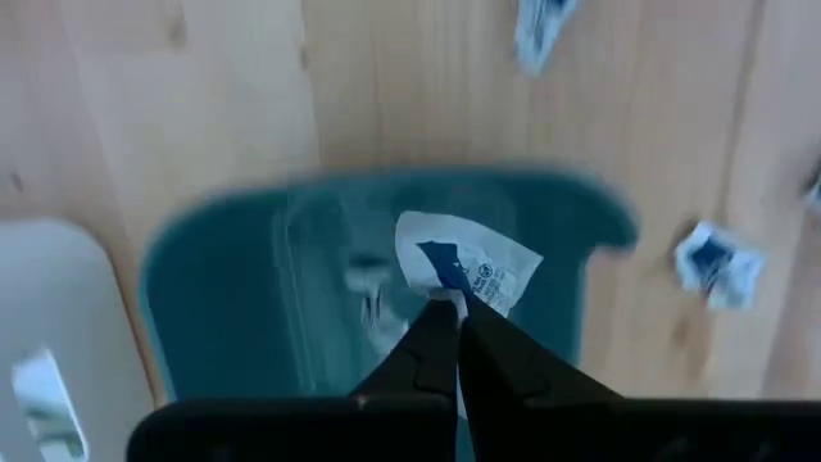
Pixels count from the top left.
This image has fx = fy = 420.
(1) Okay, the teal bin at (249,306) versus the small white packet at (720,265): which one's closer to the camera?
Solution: The teal bin.
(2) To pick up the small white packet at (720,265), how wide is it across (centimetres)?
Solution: ~2.9 centimetres.
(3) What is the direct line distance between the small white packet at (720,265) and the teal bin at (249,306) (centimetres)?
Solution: ~22.3 centimetres.
